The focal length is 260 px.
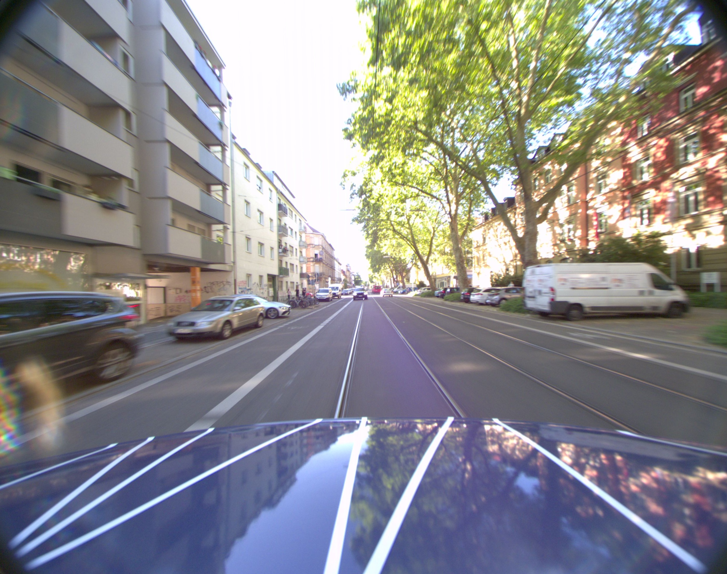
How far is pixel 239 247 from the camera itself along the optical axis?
2197cm

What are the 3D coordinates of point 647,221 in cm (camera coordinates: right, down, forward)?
(2133, -517, 1925)

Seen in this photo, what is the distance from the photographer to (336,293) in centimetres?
4268

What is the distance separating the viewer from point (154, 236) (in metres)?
12.5

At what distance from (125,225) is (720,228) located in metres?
30.7

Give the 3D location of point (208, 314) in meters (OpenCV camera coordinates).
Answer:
(-5.57, 0.86, 9.08)

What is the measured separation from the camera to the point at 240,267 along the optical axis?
72.5ft

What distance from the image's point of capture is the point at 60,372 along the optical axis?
155 inches

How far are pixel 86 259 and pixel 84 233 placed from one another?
220 cm

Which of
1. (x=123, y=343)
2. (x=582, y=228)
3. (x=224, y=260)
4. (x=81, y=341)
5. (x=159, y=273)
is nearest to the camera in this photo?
(x=81, y=341)

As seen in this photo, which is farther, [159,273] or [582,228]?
[582,228]

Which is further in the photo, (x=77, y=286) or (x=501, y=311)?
(x=501, y=311)

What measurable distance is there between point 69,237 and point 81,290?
2.90 metres

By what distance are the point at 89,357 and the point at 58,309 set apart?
0.89 metres

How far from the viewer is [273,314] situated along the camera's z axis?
14.4 meters

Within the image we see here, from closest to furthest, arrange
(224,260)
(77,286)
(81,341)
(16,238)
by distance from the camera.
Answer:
(81,341)
(16,238)
(77,286)
(224,260)

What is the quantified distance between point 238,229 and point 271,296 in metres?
10.5

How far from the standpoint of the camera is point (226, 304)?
965 centimetres

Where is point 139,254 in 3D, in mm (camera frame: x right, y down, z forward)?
(-11042, -1721, 12513)

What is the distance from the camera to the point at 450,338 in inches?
316

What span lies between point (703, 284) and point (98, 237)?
1182 inches

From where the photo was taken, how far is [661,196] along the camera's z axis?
18074 millimetres

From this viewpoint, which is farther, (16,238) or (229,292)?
(229,292)
